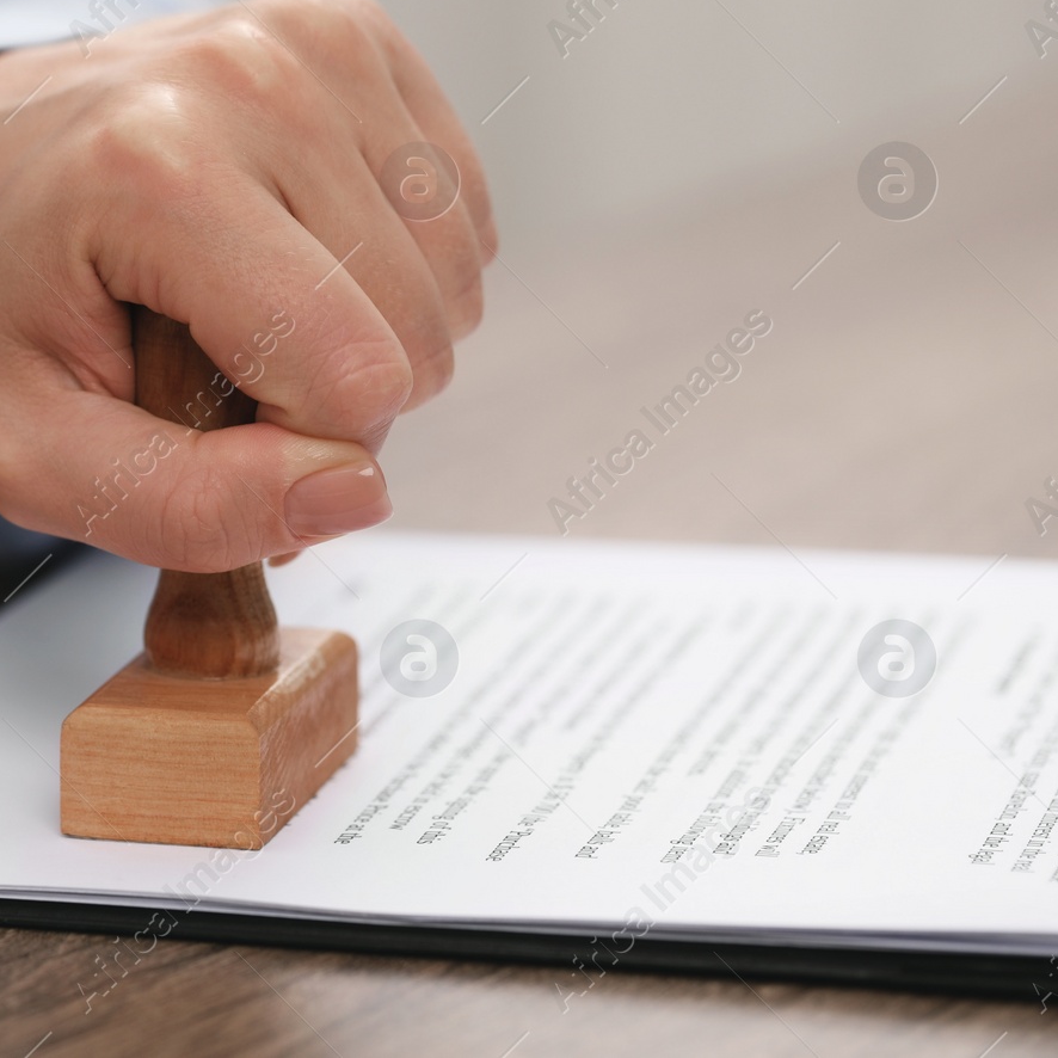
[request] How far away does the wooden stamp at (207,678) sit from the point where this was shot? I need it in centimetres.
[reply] About 43.4 cm.
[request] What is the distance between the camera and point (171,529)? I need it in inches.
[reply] About 16.4 in.
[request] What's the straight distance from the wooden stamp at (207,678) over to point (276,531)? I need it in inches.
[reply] About 1.3 in.
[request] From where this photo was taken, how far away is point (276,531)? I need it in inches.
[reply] About 16.3 in.
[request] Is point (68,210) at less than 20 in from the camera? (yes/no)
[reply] Yes.
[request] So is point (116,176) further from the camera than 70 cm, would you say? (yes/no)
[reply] No.
